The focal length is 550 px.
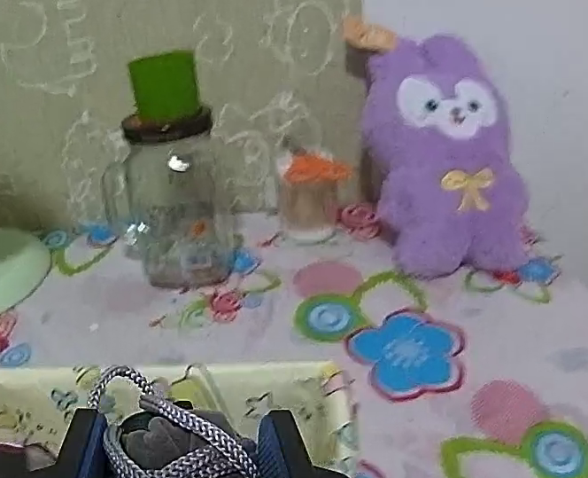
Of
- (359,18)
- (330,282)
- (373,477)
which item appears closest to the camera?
(373,477)

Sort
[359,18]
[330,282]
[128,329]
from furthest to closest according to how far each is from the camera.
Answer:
[359,18], [330,282], [128,329]

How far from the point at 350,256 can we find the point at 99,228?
10.53 inches

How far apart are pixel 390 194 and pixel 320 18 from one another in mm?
181

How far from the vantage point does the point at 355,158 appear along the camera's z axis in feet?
1.822

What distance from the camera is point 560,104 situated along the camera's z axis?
0.541 metres

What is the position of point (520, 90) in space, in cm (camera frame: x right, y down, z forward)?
(24.5, -15.8, 53.2)

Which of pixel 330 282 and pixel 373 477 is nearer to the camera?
pixel 373 477

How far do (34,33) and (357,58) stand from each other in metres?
0.315

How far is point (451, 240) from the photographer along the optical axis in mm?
427

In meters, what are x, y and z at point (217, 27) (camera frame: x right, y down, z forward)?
(-0.065, -0.200, 0.487)

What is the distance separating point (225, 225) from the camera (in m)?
0.444

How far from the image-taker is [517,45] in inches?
20.08

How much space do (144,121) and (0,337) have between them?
8.32 inches

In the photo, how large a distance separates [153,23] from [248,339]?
12.09 inches

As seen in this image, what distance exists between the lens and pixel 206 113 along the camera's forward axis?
0.400 metres

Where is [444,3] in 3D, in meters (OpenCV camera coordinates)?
(0.156, -0.229, 0.489)

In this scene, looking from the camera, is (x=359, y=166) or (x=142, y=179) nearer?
(x=142, y=179)

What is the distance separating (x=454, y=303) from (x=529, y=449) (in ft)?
0.478

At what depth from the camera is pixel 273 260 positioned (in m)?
0.479

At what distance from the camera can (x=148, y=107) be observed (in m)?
0.387

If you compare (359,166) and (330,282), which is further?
(359,166)

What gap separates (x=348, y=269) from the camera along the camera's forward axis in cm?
46.0
